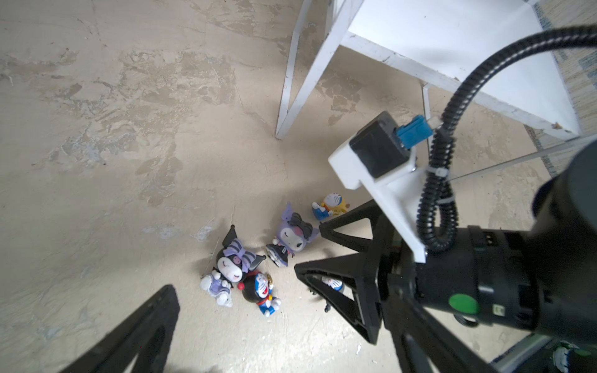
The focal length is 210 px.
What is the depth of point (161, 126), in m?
0.258
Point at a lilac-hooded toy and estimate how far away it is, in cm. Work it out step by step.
Location: (295, 233)
Edges: (269, 255), (302, 219)
Apparent size = sqrt((302 - 269)^2 + (255 - 219)^2) = 49 px
Real size: about 5.2 cm
Depth = focal length * real size / apparent size = 210 * 5.2 / 49 = 22.3 cm
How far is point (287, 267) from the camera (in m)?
0.252
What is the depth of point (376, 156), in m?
0.128
